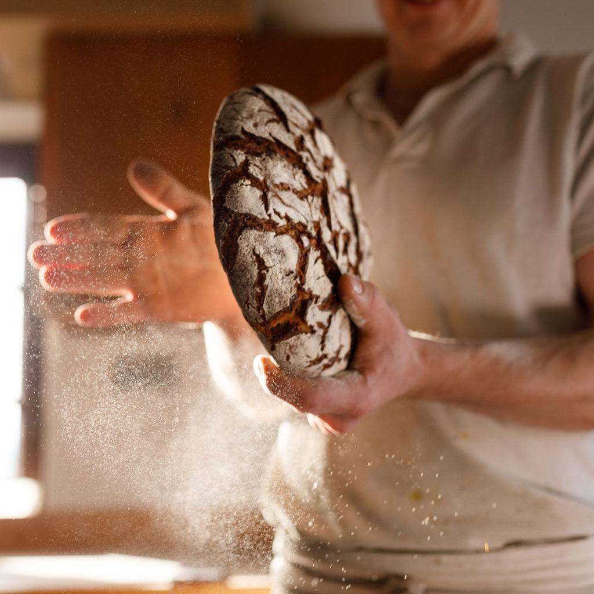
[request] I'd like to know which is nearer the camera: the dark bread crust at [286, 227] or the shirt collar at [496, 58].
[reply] dark bread crust
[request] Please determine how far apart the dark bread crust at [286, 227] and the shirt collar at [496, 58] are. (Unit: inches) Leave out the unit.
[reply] 18.9
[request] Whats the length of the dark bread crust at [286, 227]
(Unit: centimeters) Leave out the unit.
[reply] 22.3
